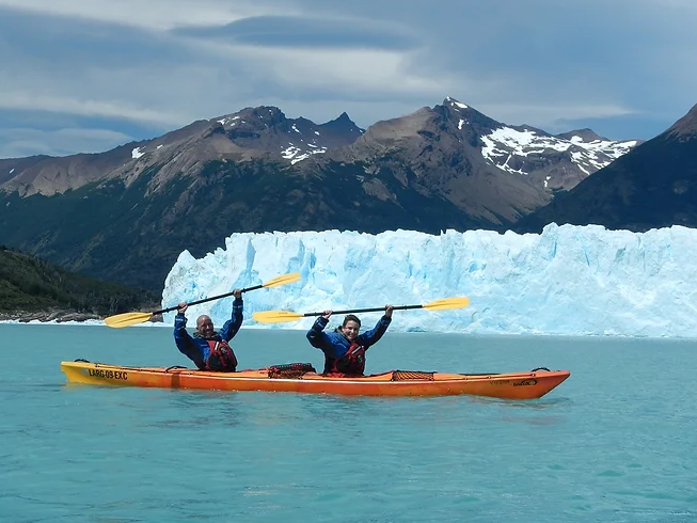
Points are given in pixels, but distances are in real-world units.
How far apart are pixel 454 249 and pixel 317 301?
8873 mm

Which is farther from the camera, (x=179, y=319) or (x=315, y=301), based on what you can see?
(x=315, y=301)

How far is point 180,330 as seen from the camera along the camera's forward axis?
18.3m

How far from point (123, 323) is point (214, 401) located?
570cm

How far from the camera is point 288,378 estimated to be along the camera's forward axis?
62.2ft

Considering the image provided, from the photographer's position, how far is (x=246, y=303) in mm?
60698

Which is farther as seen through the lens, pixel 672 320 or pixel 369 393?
pixel 672 320

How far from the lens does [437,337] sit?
59426mm

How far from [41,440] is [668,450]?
8.78 metres

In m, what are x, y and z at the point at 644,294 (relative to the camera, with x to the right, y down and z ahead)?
(17.08, 1.88, 55.71)

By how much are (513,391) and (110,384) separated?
8685 millimetres

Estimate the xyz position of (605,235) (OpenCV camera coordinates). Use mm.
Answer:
(15246, -1550, 57101)

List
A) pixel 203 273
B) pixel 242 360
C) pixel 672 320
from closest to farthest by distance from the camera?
1. pixel 242 360
2. pixel 672 320
3. pixel 203 273

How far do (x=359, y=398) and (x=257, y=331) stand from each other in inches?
2068

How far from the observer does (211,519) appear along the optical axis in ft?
29.5

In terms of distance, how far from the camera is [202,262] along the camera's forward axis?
67.3 metres

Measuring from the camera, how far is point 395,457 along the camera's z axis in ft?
40.7

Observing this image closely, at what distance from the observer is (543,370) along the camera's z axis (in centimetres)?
1941

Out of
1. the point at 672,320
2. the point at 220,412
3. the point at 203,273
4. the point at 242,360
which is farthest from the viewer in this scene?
the point at 203,273

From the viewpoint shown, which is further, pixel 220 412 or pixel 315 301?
pixel 315 301

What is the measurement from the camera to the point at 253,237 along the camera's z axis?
63352mm

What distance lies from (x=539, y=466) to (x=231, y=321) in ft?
28.0

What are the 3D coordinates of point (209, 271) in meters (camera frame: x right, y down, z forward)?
(-9.63, 0.70, 66.69)
